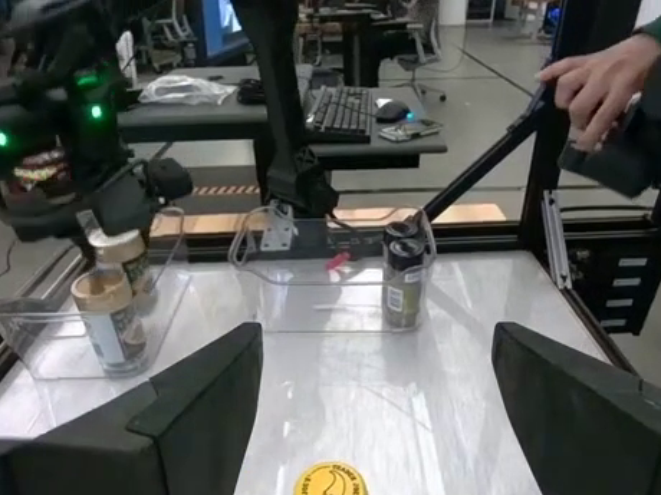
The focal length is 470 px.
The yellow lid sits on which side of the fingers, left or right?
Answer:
left
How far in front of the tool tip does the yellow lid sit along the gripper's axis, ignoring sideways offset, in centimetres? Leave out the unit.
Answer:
14
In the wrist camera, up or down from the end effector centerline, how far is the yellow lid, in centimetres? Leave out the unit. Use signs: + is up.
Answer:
-19
